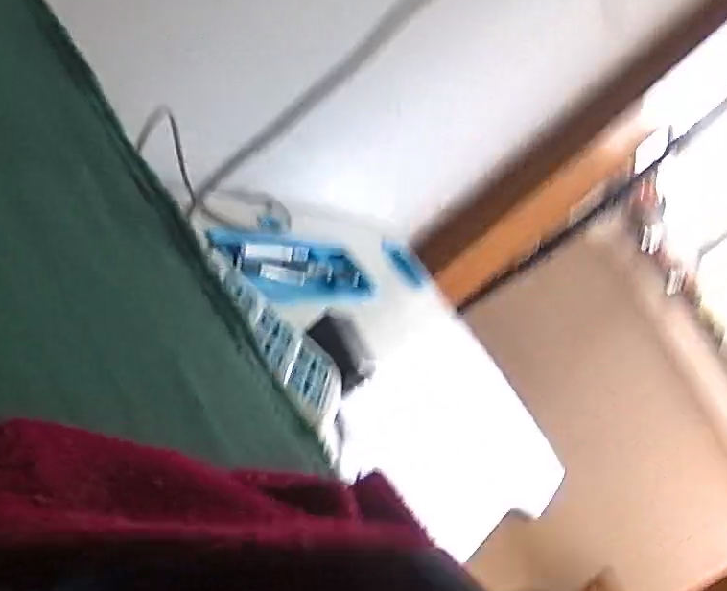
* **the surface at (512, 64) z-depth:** 77.8 cm
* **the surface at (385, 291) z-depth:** 89.6 cm
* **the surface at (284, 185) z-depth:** 70.6 cm
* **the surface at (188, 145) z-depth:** 56.4 cm
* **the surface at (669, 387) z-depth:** 234.2 cm
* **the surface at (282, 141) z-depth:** 64.2 cm
